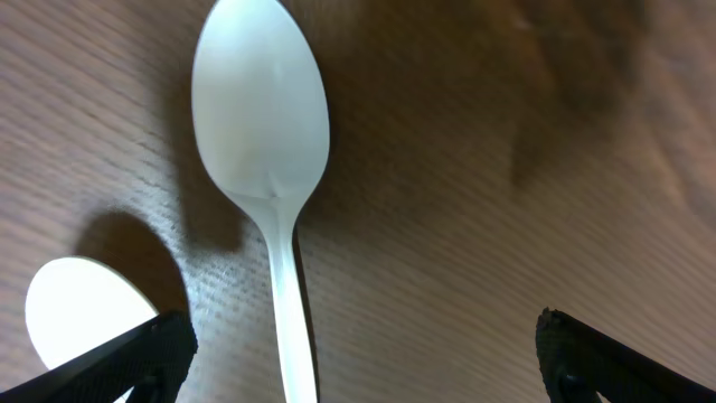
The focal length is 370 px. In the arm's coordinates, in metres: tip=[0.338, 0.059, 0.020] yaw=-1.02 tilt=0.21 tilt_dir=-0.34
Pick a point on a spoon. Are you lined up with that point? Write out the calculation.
Spoon: at (260, 110)
Going straight down, the gripper lands at: (345, 269)
Offset right in the image ≈ -0.024 m
Offset up in the image ≈ 0.054 m
Image right, in the arm's axes = (cos(yaw), sin(yaw)) = (cos(-1.02), sin(-1.02)) = (0.523, -0.852)
Image up, in the arm's axes = (-sin(yaw), cos(yaw)) = (0.852, 0.523)
Move = offset right * image right + offset up * image up = -0.024 * (0.523, -0.852) + 0.054 * (0.852, 0.523) = (0.033, 0.049) m
Goal = tip + move = (0.338, 0.059) + (0.033, 0.049) = (0.371, 0.108) m
Length of the move = sqrt(0.033^2 + 0.049^2) = 0.059 m
Lined up (within 0.02 m)? 0.059 >= 0.02, so no
